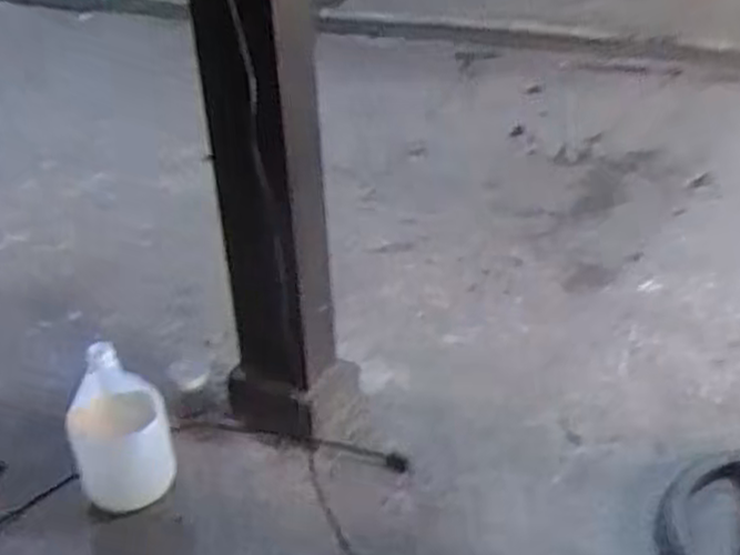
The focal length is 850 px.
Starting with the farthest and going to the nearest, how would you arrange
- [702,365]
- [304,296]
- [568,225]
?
[568,225] > [702,365] > [304,296]

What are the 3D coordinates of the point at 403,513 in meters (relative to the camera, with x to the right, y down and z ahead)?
(0.058, 0.408, 1.480)

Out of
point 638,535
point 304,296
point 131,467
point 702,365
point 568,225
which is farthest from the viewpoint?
point 568,225

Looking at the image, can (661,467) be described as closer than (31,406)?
Yes

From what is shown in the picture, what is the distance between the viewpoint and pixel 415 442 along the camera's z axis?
5.467 ft

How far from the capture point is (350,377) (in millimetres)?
1921

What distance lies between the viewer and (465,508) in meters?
1.50

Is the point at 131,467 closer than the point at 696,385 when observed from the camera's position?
Yes

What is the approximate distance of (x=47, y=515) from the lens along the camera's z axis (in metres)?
1.53

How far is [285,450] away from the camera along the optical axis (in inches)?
65.09

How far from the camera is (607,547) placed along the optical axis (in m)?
1.38

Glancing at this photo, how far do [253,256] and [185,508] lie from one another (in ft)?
1.85

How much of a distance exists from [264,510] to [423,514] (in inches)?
10.94

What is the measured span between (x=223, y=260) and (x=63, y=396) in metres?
0.53

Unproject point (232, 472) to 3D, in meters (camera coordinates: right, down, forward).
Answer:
(-0.257, 0.365, 1.603)

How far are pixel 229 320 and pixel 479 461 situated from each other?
0.72 meters

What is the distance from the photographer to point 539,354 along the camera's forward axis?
1.90 m

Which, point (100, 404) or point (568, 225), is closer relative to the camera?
point (100, 404)

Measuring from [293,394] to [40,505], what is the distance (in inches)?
19.69

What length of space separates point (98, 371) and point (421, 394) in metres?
0.69

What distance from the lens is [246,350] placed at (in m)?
2.03

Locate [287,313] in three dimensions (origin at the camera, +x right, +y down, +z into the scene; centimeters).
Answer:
(-17.7, 7.8, 184.1)

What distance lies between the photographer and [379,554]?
1.40 metres
